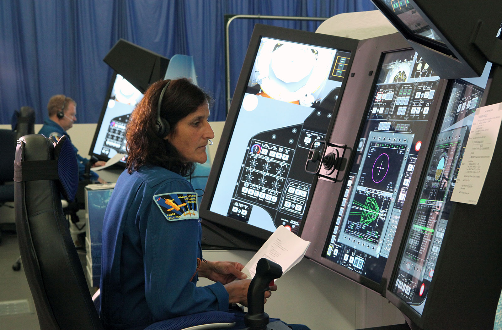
### What would the black headset at (160, 120) measure tip to tip? No need to be exact. Reply in plain English.
The overall length of the black headset at (160, 120) works out to 0.2 m.

### How far is the black headset at (160, 120) located from the flat panel display screen at (435, 197)? No need to be exact. Reply in plain English.
Between the black headset at (160, 120) and the flat panel display screen at (435, 197), the distance is 0.9 m.

